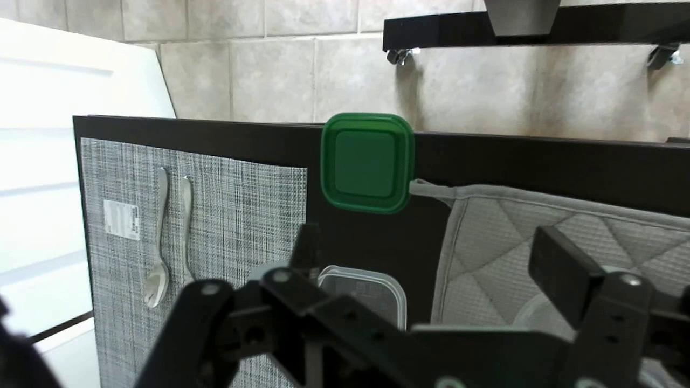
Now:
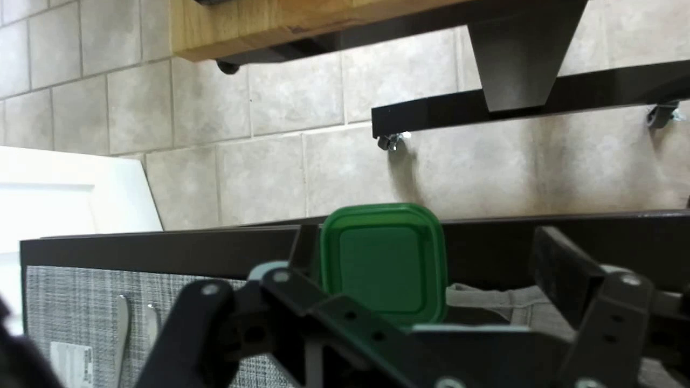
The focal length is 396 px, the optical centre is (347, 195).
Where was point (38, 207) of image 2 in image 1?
[61, 88]
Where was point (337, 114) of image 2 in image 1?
[351, 21]
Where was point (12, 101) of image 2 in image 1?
out of view
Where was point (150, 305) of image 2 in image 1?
[185, 177]
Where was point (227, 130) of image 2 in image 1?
[241, 27]
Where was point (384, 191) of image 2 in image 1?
[388, 105]
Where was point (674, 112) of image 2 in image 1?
[673, 54]
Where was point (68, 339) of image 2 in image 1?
[118, 198]
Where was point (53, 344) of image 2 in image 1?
[105, 201]
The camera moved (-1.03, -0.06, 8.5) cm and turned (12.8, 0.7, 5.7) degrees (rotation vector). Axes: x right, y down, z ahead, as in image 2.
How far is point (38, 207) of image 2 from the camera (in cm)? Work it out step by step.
In image 1: (61, 88)
Lens distortion: small
With the camera's turn undone = (61, 88) rotated by (-12.8, -0.7, -5.7) degrees = (57, 207)
Parallax in x = 57 - 38 = 19 px
Pixels from centre = 57 - 347 = -290 px
Depth = (focal length * move right - pixels from centre * move ahead) / parallax = (396 * (-1.03) - (-290) * 8.5) / 19 = (-407.88 - (-2465)) / 19 = 2057.12 / 19 = 108.3 cm
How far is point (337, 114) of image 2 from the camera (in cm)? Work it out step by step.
In image 1: (351, 21)
Lens distortion: small
With the camera's turn undone = (351, 21) rotated by (-12.8, -0.7, -5.7) degrees = (334, 119)
Parallax in y = 119 - 114 = 5 px, too small to triangulate
Depth by eye: about 108.3 cm
